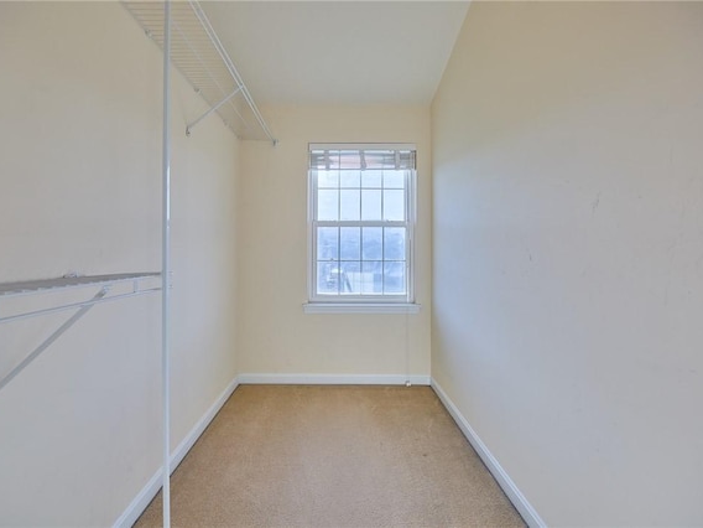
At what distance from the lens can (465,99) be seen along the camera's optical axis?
2036 millimetres

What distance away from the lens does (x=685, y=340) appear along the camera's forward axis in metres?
0.75

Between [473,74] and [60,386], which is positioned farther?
[473,74]

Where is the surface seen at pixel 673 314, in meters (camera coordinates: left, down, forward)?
(-0.77, 0.12, 0.77)

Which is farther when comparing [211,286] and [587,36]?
[211,286]

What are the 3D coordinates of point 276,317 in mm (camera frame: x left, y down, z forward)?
(697, 497, 2851)

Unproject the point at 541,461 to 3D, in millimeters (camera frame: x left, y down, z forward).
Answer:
(-756, 790, 1273)

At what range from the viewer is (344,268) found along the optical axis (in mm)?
2943

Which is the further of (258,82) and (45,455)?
(258,82)

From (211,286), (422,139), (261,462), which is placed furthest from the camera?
(422,139)

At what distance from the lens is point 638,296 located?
862mm

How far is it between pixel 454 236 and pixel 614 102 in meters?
1.39

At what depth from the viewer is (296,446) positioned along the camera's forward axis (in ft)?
6.22

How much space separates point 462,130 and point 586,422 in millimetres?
1778

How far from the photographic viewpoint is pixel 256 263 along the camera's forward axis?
2841 mm

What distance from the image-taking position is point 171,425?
1648 mm

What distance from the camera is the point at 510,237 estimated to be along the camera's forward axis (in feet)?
4.99

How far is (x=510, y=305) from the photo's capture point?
1.52 metres

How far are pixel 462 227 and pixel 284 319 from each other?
1.72 m

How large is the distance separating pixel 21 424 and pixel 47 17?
1.22m

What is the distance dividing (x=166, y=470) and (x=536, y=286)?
1694 mm

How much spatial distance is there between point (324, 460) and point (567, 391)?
4.31 ft

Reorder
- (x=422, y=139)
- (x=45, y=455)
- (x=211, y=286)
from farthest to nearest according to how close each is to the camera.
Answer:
(x=422, y=139) → (x=211, y=286) → (x=45, y=455)
